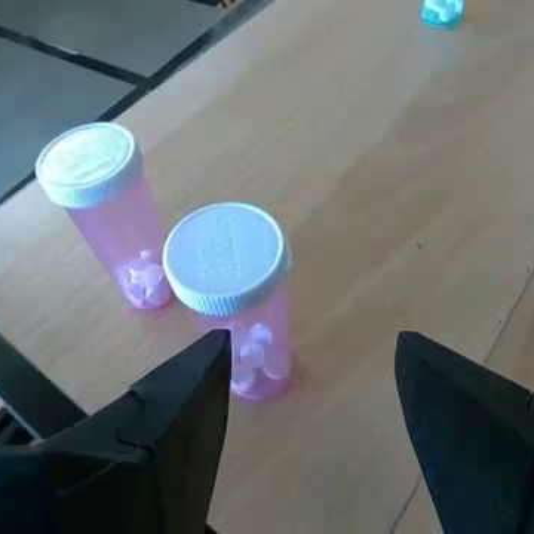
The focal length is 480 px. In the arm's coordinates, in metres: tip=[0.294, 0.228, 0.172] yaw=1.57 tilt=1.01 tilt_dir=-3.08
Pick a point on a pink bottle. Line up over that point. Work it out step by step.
Pink bottle: at (89, 165)
Going straight down, the gripper lands at: (328, 420)
Error right in the picture ≈ -0.056 m
Error up in the picture ≈ 0.044 m
Picture right, in the arm's axes = (cos(yaw), sin(yaw)) = (cos(1.57), sin(1.57)) = (0.001, 1.000)
Picture up, in the arm's axes = (-sin(yaw), cos(yaw)) = (-1.000, 0.001)
Move = error right × picture right + error up × picture up = -0.056 × (0.001, 1.000) + 0.044 × (-1.000, 0.001) = (-0.044, -0.056) m
Goal = tip + move = (0.294, 0.228) + (-0.044, -0.056) = (0.250, 0.172) m
Distance to move = √((-0.044)² + (-0.056)²) = 0.071 m
Lined up before the move (within 0.02 m)? 0.071 ≥ 0.02, so no
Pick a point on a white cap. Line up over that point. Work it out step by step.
White cap: at (227, 257)
Going straight down, the gripper lands at: (328, 420)
Error right in the picture ≈ -0.019 m
Error up in the picture ≈ 0.012 m
Picture right, in the arm's axes = (cos(yaw), sin(yaw)) = (cos(1.57), sin(1.57)) = (0.001, 1.000)
Picture up, in the arm's axes = (-sin(yaw), cos(yaw)) = (-1.000, 0.001)
Move = error right × picture right + error up × picture up = -0.019 × (0.001, 1.000) + 0.012 × (-1.000, 0.001) = (-0.012, -0.019) m
Goal = tip + move = (0.294, 0.228) + (-0.012, -0.019) = (0.282, 0.209) m
Distance to move = √((-0.012)² + (-0.019)²) = 0.022 m
Lined up before the move (within 0.02 m)? 0.022 ≥ 0.02, so no
